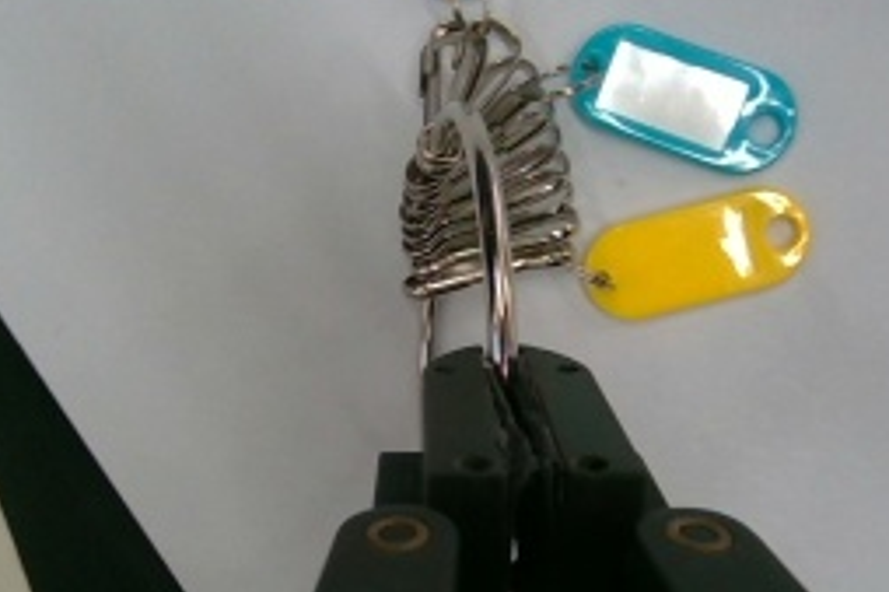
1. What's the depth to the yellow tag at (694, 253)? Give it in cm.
It's about 16.5 cm away.
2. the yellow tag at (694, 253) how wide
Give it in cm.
I'd put it at 2.2 cm.
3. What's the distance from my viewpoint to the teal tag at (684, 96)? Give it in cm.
16.0 cm from the camera.
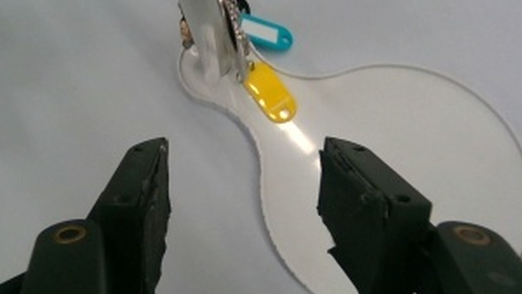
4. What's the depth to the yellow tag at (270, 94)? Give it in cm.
It's about 27.0 cm away.
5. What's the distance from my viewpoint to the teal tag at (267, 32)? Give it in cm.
27.9 cm from the camera.
